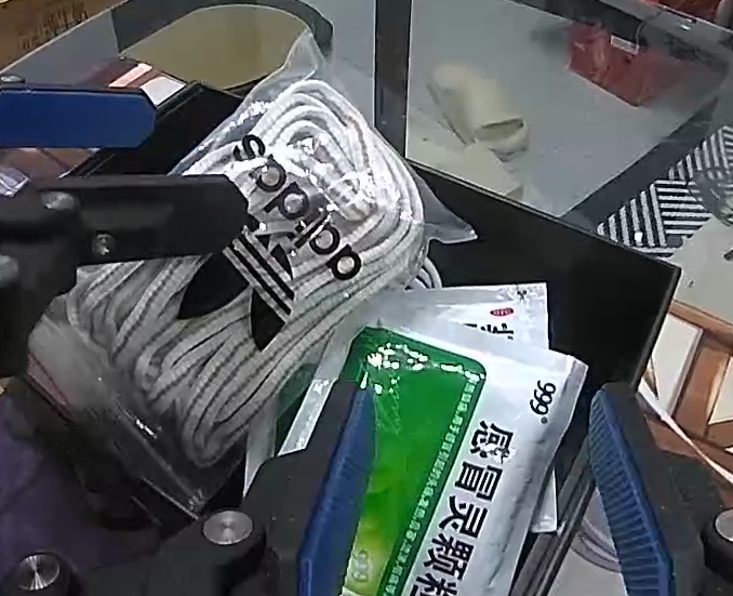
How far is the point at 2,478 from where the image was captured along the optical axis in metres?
0.21

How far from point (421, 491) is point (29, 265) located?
0.10m

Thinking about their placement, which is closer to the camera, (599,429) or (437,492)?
(599,429)

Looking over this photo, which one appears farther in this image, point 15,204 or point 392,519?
point 392,519

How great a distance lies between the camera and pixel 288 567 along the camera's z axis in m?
0.08

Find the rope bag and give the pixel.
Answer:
[257, 313]

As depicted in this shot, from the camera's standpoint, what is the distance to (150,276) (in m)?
0.16

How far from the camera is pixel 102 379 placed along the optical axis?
0.553ft

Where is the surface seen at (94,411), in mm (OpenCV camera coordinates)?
(-74, 31, 167)

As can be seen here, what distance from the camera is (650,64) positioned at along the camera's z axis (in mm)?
464

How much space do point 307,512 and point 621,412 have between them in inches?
2.13

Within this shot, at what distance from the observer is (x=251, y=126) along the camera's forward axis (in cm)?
17.0

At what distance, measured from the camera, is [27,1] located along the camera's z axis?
1.03 m

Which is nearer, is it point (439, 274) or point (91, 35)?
point (439, 274)

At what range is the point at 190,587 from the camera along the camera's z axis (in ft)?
0.23

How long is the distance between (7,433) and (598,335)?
20.9cm

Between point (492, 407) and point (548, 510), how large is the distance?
0.03 metres

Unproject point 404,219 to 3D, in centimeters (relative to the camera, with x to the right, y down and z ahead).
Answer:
(1.0, -2.1, 17.8)
